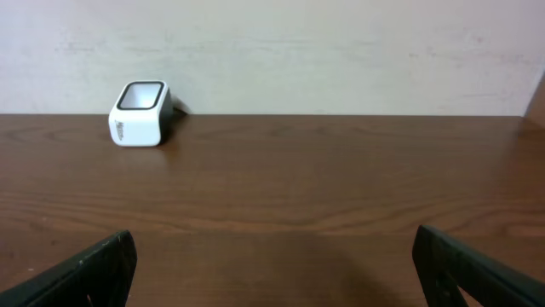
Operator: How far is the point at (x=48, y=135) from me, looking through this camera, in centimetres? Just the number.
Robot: 53.4
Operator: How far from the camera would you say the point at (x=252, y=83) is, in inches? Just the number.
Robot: 22.6
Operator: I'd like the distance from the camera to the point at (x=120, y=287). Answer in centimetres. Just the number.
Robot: 8.6
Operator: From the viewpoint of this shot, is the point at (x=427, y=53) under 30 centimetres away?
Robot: No
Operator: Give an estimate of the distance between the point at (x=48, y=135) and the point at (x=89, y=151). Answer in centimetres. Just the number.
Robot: 13.1
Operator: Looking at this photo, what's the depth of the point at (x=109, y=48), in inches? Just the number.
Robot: 21.6
